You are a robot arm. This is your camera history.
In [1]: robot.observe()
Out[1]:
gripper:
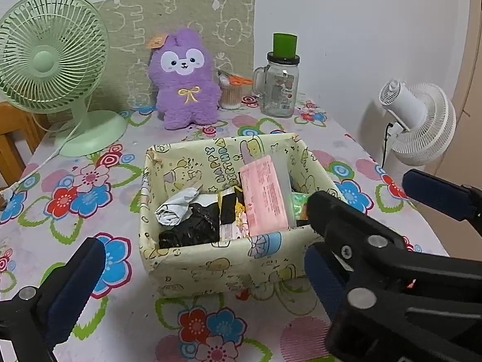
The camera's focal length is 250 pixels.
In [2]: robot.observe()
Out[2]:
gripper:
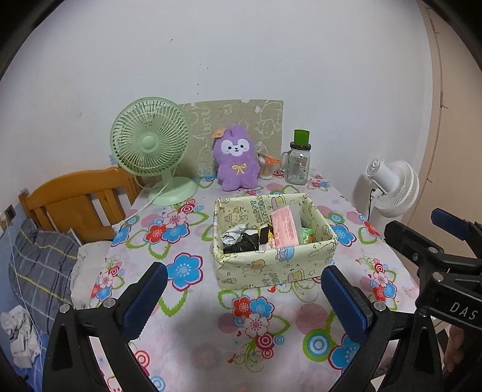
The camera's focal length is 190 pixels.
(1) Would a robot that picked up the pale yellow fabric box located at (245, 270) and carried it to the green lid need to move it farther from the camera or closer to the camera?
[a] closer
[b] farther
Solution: b
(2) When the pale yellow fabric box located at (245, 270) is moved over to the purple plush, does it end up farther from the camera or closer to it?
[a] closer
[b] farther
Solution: b
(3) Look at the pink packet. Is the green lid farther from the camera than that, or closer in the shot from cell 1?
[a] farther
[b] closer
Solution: a
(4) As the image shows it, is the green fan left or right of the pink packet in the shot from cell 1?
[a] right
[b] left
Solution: b
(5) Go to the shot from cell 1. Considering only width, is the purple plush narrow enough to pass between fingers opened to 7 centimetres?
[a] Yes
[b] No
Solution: b
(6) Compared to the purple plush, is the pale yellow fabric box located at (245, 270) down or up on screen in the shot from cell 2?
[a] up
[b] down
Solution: b
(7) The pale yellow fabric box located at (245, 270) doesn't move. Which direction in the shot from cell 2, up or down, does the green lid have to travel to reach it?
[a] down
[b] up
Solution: a
